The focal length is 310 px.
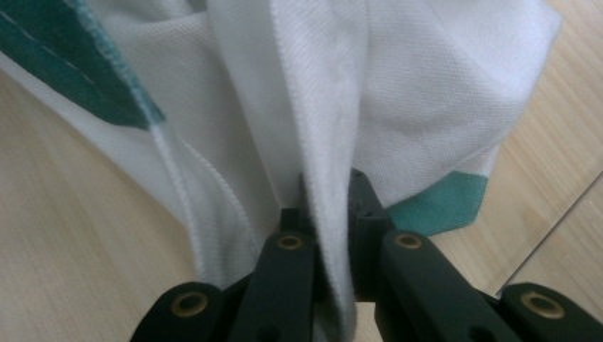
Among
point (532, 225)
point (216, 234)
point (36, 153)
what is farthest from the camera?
point (532, 225)

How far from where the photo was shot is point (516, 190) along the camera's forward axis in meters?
0.134

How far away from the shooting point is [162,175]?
9.1 cm

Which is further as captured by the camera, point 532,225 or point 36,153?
point 532,225

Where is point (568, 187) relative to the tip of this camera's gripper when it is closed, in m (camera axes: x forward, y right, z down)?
(0.026, 0.112, 0.001)

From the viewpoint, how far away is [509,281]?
12.4cm

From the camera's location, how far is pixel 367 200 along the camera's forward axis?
0.081 metres

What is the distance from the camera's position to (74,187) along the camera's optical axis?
10.9 centimetres

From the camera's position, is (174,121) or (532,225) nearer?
(174,121)

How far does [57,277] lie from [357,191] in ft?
0.335

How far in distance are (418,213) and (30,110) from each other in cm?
13.1

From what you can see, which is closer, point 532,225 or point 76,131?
point 76,131

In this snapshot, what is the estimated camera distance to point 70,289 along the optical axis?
10.2 centimetres

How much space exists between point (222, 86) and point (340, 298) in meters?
0.069

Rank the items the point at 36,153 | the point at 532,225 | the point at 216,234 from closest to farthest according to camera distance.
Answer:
the point at 216,234 < the point at 36,153 < the point at 532,225

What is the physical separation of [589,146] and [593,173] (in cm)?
1.3

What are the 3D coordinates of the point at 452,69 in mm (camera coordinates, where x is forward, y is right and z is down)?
(86, 42, -28)

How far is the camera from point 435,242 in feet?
0.378

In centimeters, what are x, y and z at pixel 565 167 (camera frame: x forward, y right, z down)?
(14.0, 12.1, -0.2)

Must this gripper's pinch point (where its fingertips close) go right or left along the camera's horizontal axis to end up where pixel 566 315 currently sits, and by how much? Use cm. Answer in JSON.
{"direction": "right", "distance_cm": 3.6}

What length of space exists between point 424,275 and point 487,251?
0.287 feet

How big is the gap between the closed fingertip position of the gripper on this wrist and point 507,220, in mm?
82

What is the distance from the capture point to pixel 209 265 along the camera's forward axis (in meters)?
0.085

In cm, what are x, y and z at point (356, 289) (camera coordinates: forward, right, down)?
(7.6, 1.4, 2.9)

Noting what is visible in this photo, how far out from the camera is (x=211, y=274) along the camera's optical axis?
0.085 m

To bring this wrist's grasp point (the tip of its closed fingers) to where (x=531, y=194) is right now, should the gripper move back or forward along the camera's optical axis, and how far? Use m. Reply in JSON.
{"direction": "forward", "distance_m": 0.023}

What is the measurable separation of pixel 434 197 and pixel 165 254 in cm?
9.3
